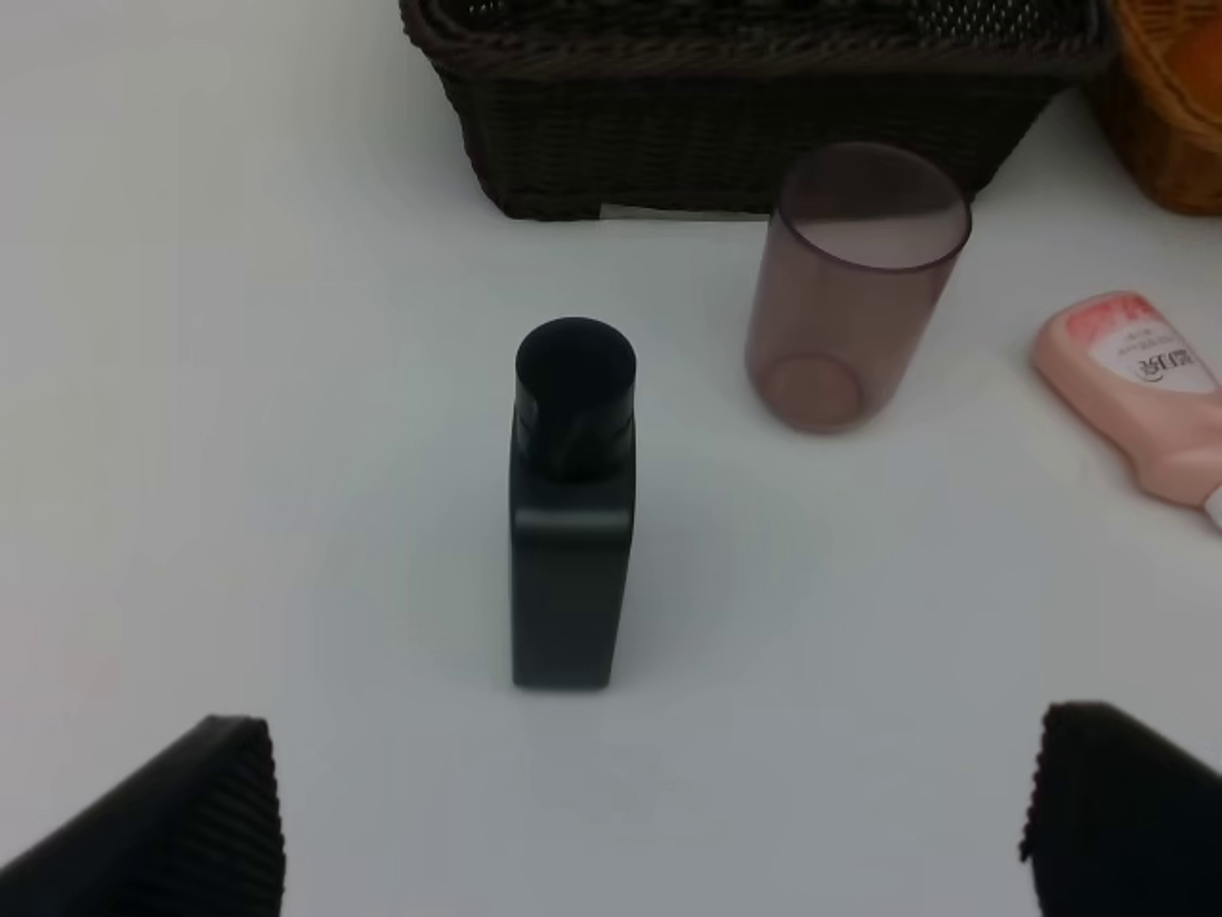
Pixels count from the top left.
To make the centring error on the mauve cup worse, should the camera be rotated left or right? Answer in JSON.
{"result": "left"}
If the mauve cup were pushed directly toward the centre of the photo, which way would it move in the image, left or right? Answer in JSON.
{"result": "left"}
If the dark pump bottle seen at (575, 428) were in the middle of the frame, which direction, right or left, would the camera turn to put the orange seen at (1194, 58) there instead? Answer in JSON.
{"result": "right"}
To focus on the dark pump bottle seen at (575, 428) instead of the mauve cup, should a photographer set the lens farther or nearer? Answer in JSON.
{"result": "nearer"}
In a horizontally flipped copy of this image, which side of the dark pump bottle seen at (575, 428) would the orange seen at (1194, 58) be on, left or right? Answer in JSON.
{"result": "left"}
Relative to the dark pump bottle seen at (575, 428), does the orange seen at (1194, 58) belong to the background or the foreground of the shot? Answer in JSON.
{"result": "the background"}
